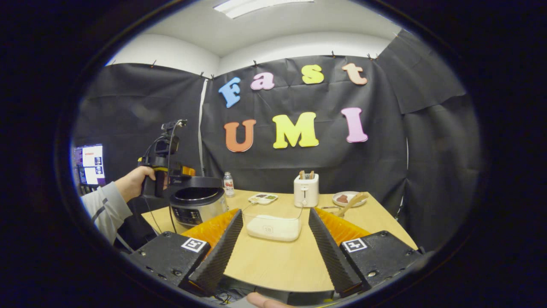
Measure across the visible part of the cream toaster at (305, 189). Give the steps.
Real size ≈ 13.5 cm
Opposite edges: (293, 189), (319, 189)
Size in pixels = 319 - 293 = 26 px
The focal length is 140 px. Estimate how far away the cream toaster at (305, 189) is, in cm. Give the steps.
Distance = focal length · real size / size in pixels = 140 · 13.5 / 26 = 72.7 cm
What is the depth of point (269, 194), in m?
0.923
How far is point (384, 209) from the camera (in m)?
0.483
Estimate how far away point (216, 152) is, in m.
1.212
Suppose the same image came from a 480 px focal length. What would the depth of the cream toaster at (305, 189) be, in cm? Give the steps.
Distance = focal length · real size / size in pixels = 480 · 13.5 / 26 = 249.2 cm
